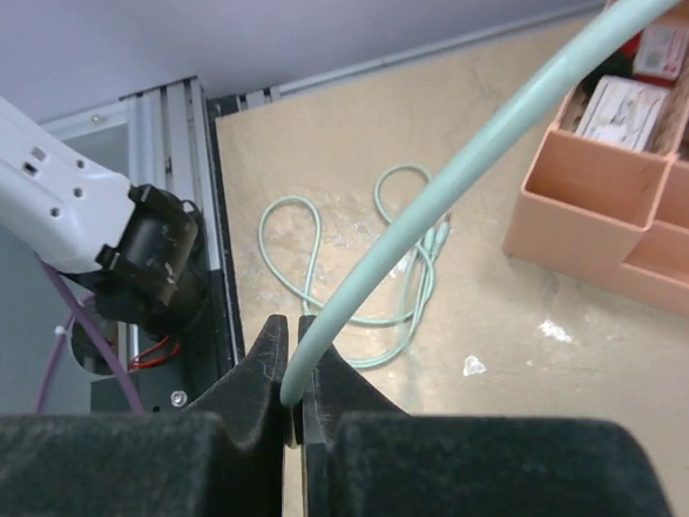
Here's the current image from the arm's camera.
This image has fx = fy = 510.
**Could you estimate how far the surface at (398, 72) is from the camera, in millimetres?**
571 mm

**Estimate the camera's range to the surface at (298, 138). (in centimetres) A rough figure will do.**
54 cm

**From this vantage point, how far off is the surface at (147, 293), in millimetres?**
330 mm

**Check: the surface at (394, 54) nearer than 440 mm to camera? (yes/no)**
no

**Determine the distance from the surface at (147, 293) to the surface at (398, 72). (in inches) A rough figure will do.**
15 in

